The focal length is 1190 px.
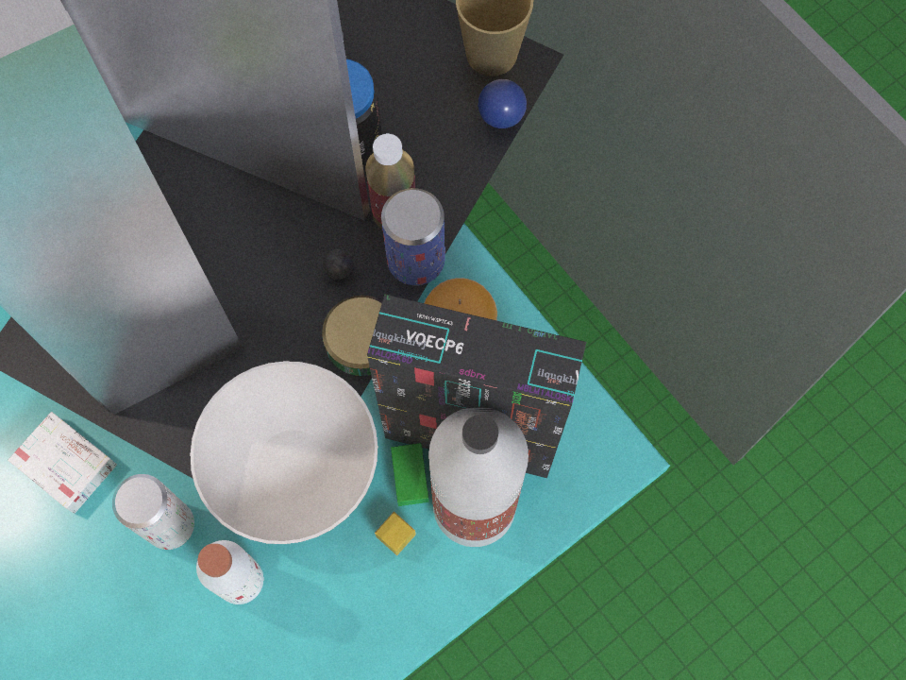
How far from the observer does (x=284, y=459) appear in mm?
1287

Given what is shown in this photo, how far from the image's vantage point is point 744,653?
2.052 meters

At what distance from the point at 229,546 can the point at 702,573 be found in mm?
1170

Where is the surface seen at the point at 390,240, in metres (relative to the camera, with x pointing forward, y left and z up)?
(1.257, 0.066, 0.105)

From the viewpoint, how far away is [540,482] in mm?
1283

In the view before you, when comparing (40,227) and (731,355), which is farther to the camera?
(731,355)

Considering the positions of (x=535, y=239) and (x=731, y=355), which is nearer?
(x=731, y=355)

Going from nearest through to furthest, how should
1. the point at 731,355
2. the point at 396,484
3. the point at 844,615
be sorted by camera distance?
the point at 396,484
the point at 731,355
the point at 844,615

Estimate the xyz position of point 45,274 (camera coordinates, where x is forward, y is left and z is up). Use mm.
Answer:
(979, 334, 54)

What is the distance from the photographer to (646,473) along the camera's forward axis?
1286 mm

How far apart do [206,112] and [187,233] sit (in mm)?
155

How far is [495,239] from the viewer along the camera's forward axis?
2.304m

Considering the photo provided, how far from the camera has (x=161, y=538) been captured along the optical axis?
119.9 centimetres

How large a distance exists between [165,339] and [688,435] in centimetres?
122.0

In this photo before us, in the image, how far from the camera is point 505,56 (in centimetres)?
139.8

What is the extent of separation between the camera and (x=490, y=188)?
2.340 metres

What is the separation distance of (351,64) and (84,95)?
1.774 ft
